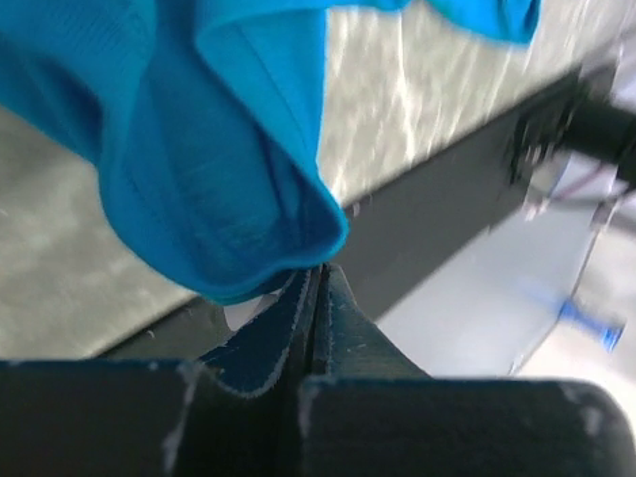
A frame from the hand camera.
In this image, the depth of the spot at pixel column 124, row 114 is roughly 13 cm.
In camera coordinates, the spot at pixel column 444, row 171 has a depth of 38 cm.
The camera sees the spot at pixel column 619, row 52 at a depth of 55 cm.
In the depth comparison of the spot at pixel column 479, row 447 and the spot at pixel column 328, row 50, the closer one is the spot at pixel column 479, row 447.
